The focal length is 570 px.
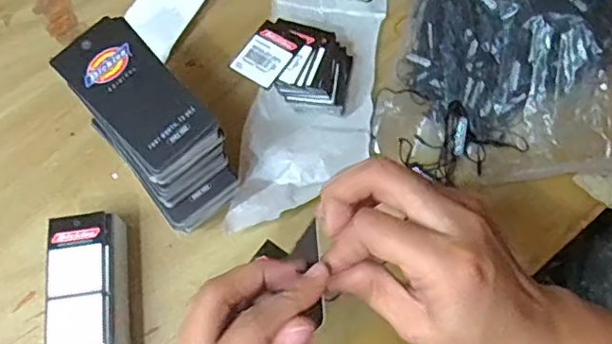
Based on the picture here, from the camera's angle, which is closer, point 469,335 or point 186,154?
point 469,335

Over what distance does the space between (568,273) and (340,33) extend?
1.619 feet

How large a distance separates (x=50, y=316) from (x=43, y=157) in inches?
5.34

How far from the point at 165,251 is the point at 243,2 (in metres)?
0.215

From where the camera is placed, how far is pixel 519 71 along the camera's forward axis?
42.5 cm

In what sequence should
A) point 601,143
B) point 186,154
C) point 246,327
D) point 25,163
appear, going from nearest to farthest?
point 246,327, point 186,154, point 601,143, point 25,163

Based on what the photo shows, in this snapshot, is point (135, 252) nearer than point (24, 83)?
Yes

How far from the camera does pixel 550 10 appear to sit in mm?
416

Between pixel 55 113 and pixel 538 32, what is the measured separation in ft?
1.216

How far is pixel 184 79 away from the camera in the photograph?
1.491ft

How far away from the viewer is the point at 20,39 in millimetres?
474

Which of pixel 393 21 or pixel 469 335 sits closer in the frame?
pixel 469 335

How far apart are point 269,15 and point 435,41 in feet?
0.447

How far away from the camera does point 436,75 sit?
1.429 feet

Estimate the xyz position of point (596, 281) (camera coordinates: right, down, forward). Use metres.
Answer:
(0.369, 0.139, 0.739)

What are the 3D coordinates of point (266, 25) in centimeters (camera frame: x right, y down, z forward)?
(-3.0, -11.0, 42.9)

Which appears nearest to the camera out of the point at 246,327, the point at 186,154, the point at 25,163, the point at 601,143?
the point at 246,327

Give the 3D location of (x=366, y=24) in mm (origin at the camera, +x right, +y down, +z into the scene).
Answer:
(50, -123, 475)

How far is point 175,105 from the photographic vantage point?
0.353 metres

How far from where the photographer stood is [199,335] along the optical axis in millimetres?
229

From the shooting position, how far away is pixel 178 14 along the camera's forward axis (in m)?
0.465

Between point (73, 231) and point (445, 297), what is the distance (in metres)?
0.262

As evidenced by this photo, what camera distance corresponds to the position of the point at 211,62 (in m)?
0.460
